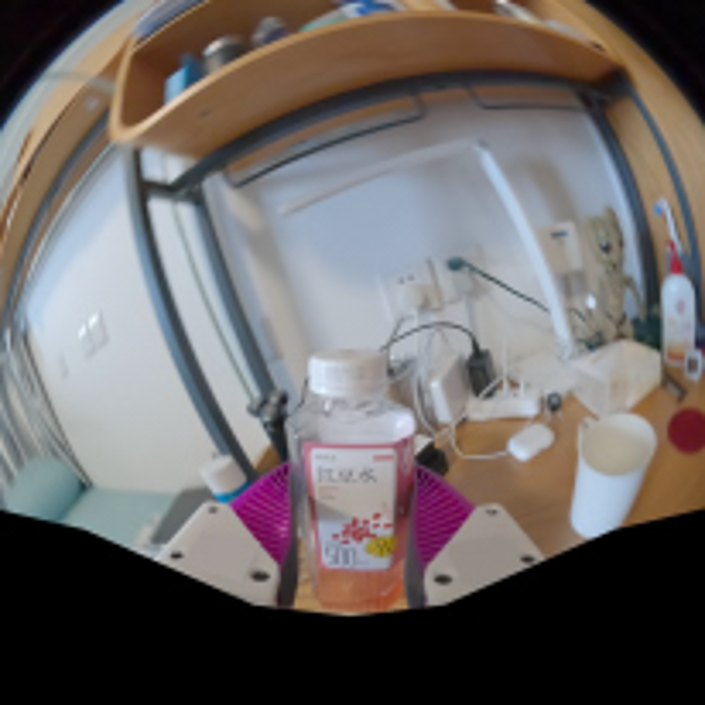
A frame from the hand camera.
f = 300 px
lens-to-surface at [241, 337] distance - 48.4 cm
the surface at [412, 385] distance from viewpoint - 36.7 cm
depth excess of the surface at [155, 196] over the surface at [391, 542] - 20.7 cm
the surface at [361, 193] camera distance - 43.9 cm
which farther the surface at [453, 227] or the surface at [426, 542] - The surface at [453, 227]
